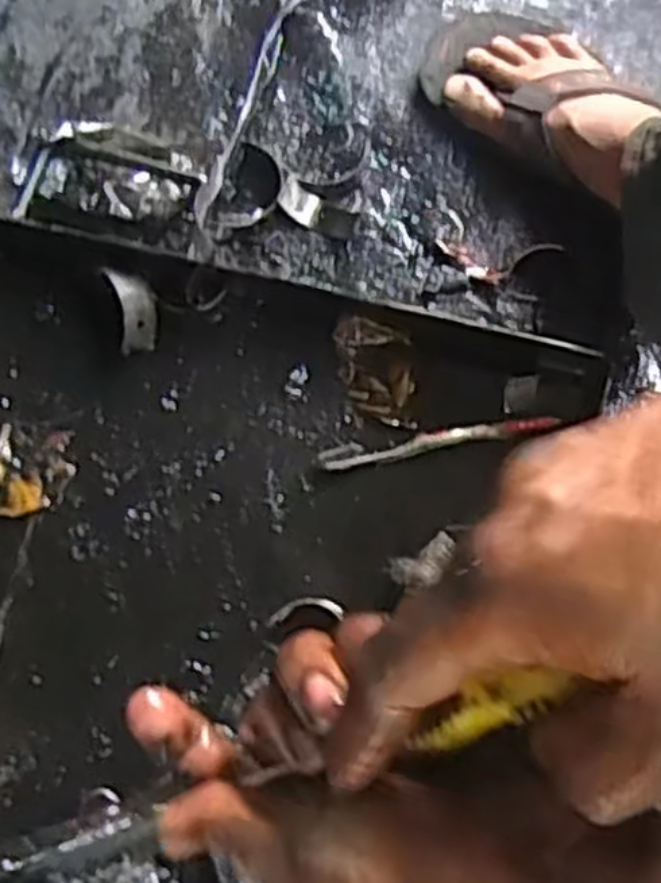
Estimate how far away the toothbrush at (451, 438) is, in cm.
67.2
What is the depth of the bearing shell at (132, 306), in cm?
67.8
